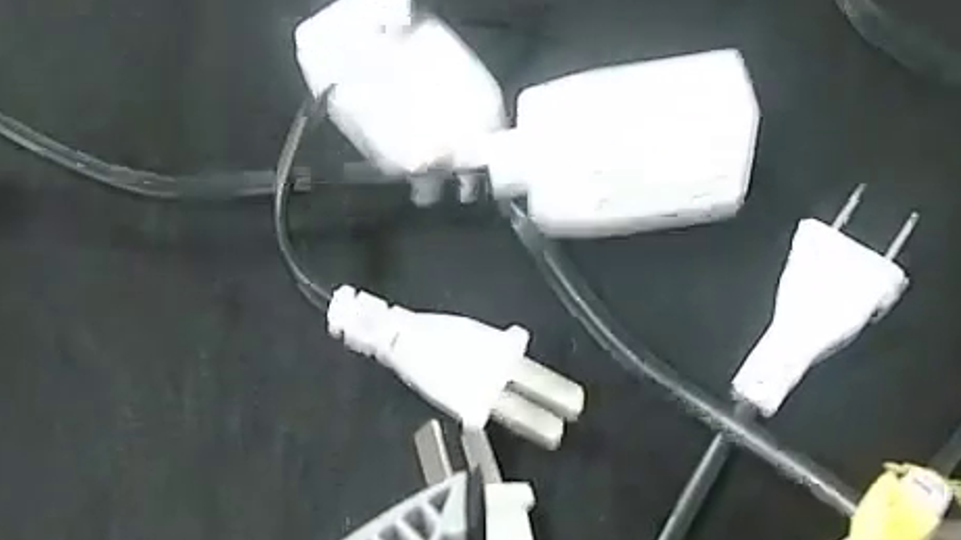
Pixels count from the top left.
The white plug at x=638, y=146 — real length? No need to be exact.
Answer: approx. 59 mm
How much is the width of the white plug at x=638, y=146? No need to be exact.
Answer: approx. 36 mm
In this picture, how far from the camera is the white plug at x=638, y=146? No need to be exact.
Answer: approx. 202 mm
